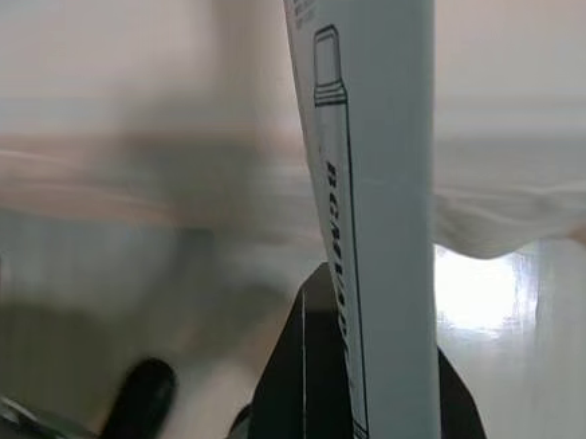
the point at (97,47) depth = 21.2 centimeters
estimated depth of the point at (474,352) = 61.6 centimeters
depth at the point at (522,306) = 61.6 centimeters
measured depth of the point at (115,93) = 21.1 centimeters
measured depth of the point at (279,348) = 7.8 centimeters
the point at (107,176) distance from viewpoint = 23.3 centimeters
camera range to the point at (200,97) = 20.5 centimeters
